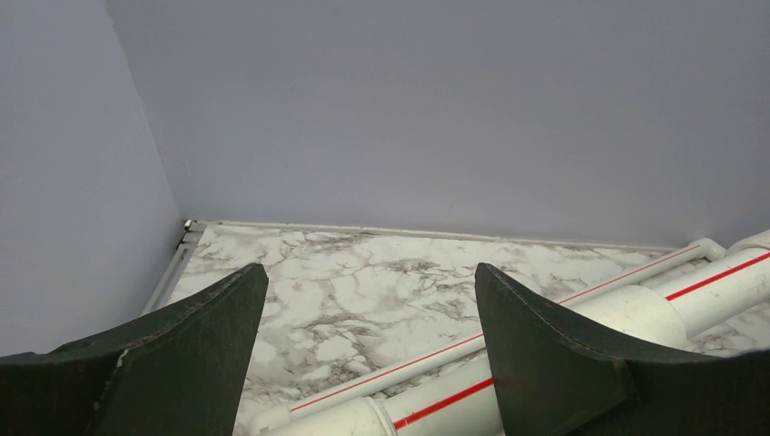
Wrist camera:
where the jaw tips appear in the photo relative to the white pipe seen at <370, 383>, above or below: above
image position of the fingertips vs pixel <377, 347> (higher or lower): higher
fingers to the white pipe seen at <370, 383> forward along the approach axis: 3.3 in
